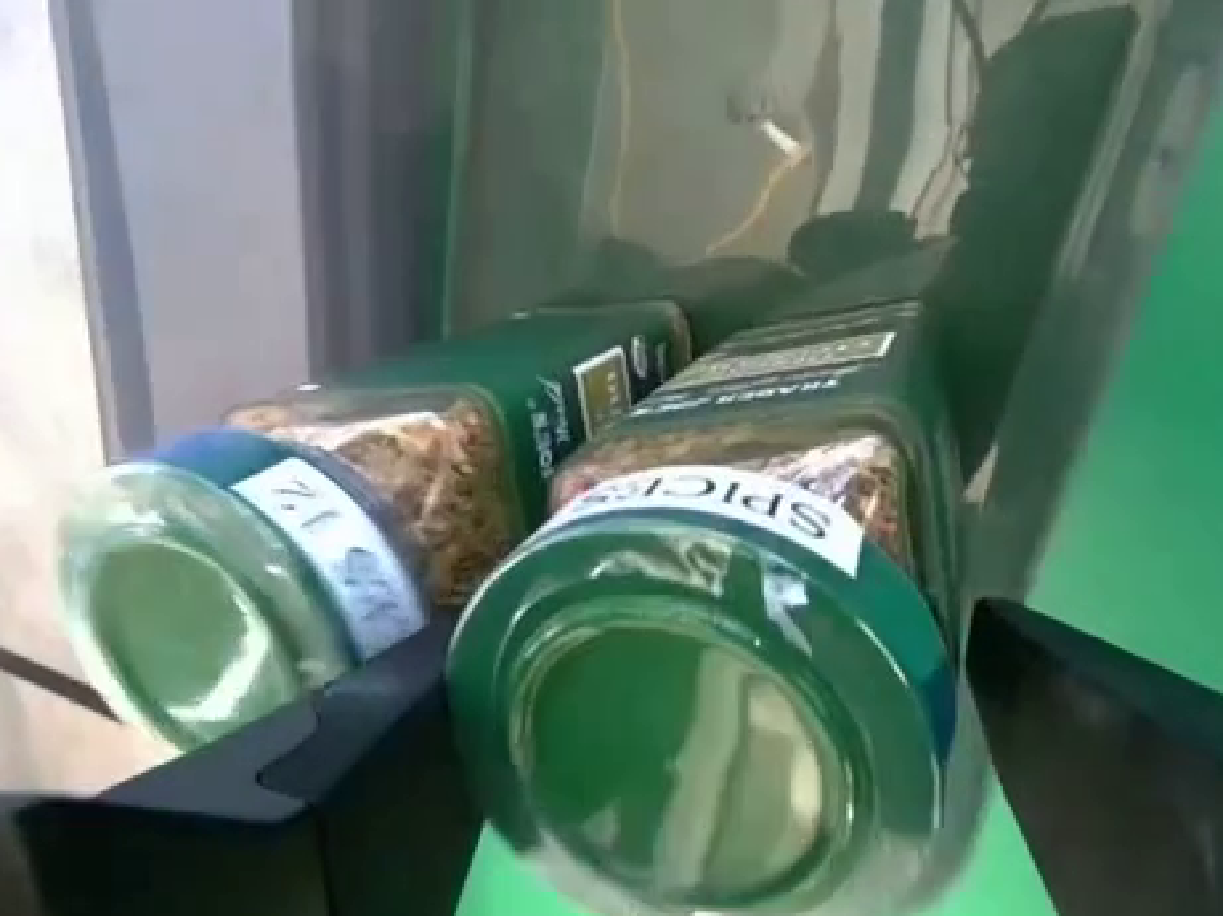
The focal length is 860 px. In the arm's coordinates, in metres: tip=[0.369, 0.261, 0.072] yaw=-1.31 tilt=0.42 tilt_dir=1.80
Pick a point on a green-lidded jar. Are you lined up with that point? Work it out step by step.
Green-lidded jar: pixel (242, 569)
Going straight down, the gripper lands at: (750, 638)
Offset right in the picture ≈ -0.038 m
Offset up in the picture ≈ 0.020 m
Picture right, in the arm's axes = (cos(yaw), sin(yaw)) = (cos(-1.31), sin(-1.31)) = (0.258, -0.966)
Picture up, in the arm's axes = (-sin(yaw), cos(yaw)) = (0.966, 0.258)
Move = offset right × picture right + offset up × picture up = -0.038 × (0.258, -0.966) + 0.020 × (0.966, 0.258) = (0.010, 0.042) m
Goal = tip + move = (0.369, 0.261) + (0.010, 0.042) = (0.379, 0.303) m
Distance to move = √(0.010² + 0.042²) = 0.043 m
Lined up (within 0.02 m)? 0.043 ≥ 0.02, so no
